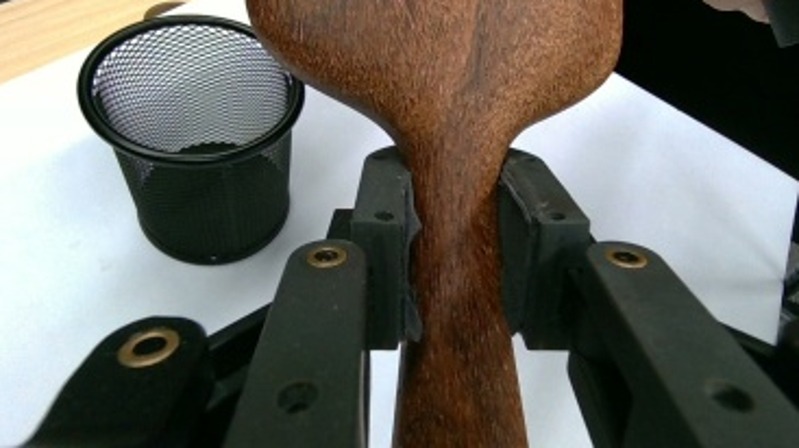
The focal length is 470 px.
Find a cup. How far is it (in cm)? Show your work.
Location: (190, 98)
Endpoints: (153, 21), (265, 242)
Size in the image = sqrt((265 - 153)^2 + (242 - 21)^2) = 248 px
Real size: about 12.4 cm
Depth = focal length * real size / size in the image = 470 * 12.4 / 248 = 23.5 cm
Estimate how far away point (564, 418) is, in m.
0.259
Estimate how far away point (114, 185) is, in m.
0.272
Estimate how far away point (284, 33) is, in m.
0.098
